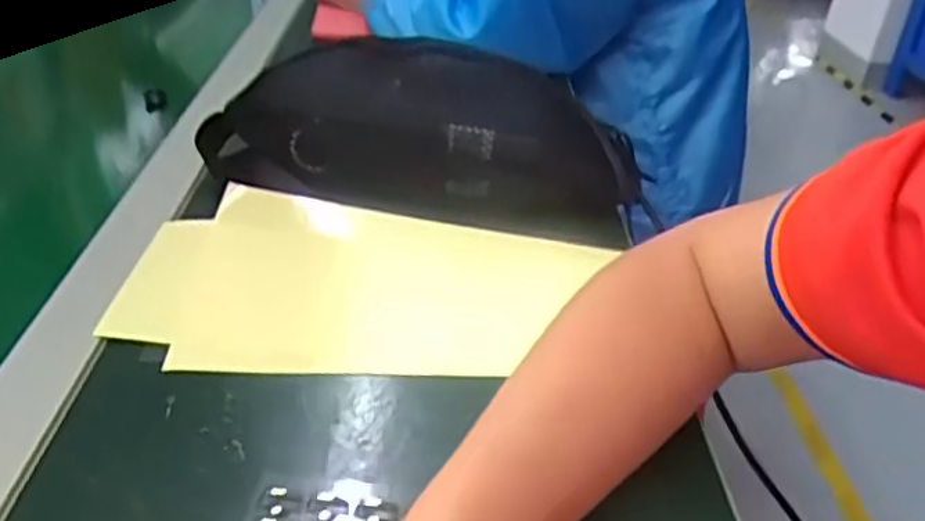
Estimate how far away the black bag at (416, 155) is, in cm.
58.3
